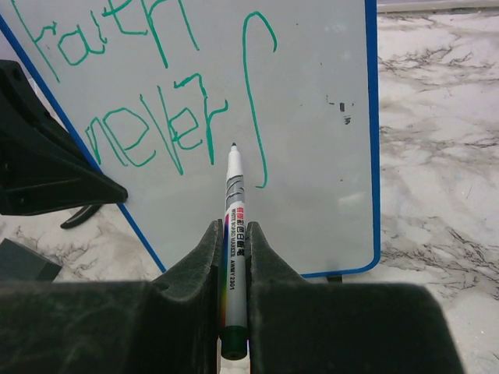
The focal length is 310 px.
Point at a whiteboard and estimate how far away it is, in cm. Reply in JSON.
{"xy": [154, 85], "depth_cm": 19.2}
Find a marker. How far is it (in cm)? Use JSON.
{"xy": [232, 192], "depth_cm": 15.6}
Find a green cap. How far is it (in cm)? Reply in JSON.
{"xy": [235, 335], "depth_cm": 9.1}
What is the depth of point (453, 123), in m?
0.351
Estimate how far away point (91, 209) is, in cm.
42.9
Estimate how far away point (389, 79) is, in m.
0.407
